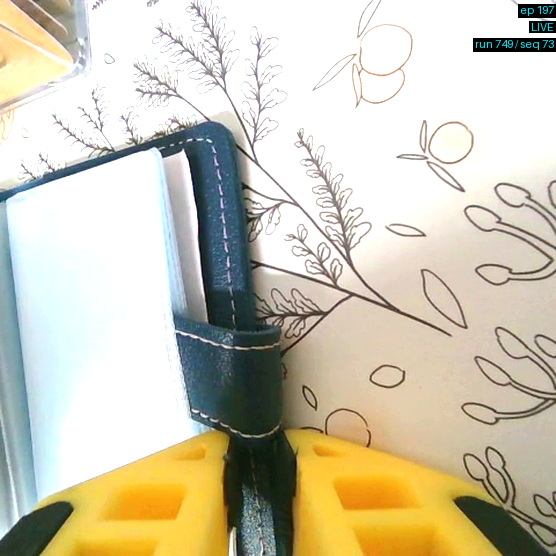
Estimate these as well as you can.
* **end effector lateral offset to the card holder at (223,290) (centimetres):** 0.7 to the left
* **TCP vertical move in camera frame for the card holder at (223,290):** up
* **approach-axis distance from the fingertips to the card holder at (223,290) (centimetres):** 1.0
